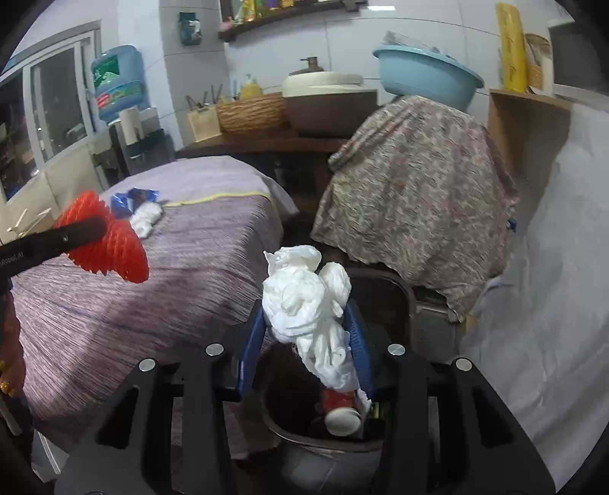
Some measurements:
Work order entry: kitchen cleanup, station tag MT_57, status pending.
<question>Check whether the crumpled white tissue wad @ (x=304, y=297) lies at a greater depth than the spot @ (x=342, y=419). Return a boolean.</question>
<answer>false</answer>
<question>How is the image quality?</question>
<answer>The scene is fairly dim and slightly soft, but most objects are still recognizable.</answer>
<question>Can you measure the dark trash bin @ (x=385, y=304) to the crumpled white tissue wad @ (x=304, y=297)?</question>
<answer>352 mm</answer>
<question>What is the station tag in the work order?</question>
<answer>MT_57</answer>
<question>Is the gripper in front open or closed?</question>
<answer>Partly closed, gripping something</answer>
<question>Farther one, the dark trash bin @ (x=385, y=304) or point (x=121, y=162)?</question>
<answer>point (x=121, y=162)</answer>
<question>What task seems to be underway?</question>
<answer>Throwing away trash</answer>
